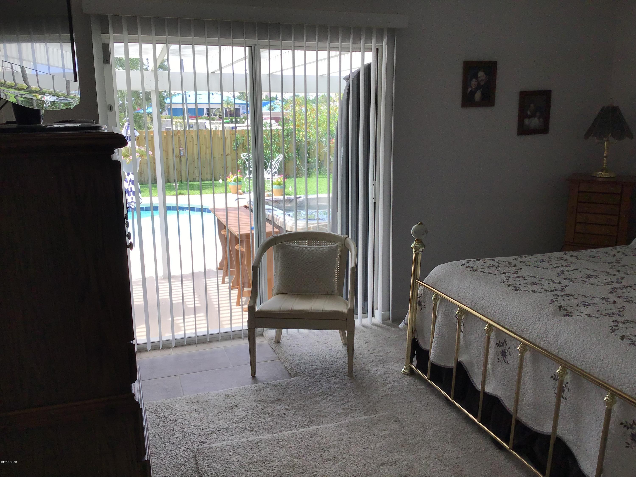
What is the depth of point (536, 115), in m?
4.218
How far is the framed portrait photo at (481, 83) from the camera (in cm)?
402.6
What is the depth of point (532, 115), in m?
4.218
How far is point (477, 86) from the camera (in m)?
4.015
